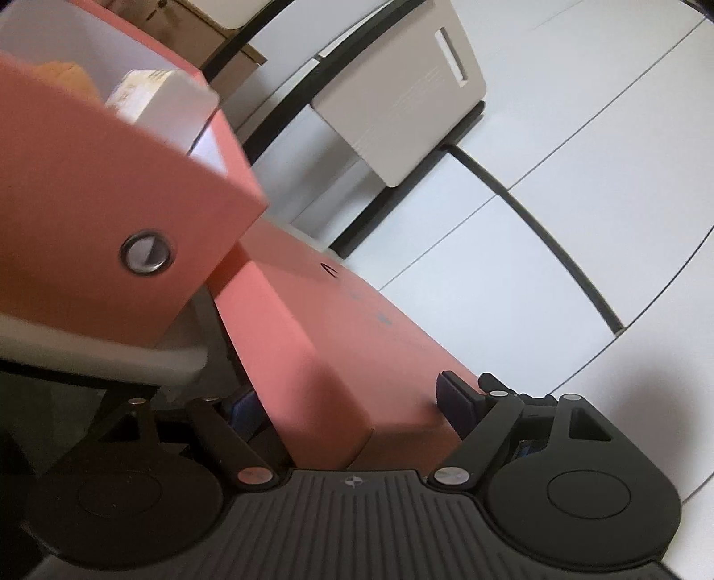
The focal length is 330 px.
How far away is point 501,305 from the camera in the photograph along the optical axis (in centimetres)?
55.1

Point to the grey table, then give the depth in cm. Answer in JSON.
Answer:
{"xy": [112, 357], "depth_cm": 15.2}

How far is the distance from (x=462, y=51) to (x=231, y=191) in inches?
24.85

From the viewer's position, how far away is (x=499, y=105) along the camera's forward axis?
2.107ft

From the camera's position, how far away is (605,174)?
1.600 ft

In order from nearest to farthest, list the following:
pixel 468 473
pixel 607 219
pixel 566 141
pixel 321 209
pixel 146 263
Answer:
pixel 468 473, pixel 146 263, pixel 607 219, pixel 566 141, pixel 321 209

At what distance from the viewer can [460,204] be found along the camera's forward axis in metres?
0.638

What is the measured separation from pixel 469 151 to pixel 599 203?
0.307 metres

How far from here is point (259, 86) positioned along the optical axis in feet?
3.765

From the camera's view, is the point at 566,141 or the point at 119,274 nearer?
the point at 119,274

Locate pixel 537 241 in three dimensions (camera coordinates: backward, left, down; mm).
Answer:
(-540, -335, -108)

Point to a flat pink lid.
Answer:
(335, 335)

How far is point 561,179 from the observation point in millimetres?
537

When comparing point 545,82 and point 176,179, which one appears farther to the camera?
point 545,82

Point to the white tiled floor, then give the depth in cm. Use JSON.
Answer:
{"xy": [536, 268], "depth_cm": 53.2}

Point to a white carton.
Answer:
(156,89)

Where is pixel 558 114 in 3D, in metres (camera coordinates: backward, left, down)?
(-0.559, -0.460, -0.417)

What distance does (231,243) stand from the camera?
0.150 m

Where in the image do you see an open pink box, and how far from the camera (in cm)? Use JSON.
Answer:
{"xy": [89, 188], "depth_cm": 8.9}

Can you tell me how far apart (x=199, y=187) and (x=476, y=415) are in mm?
136

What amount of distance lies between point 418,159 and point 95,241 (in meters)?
0.658

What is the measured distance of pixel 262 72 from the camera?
1097 millimetres
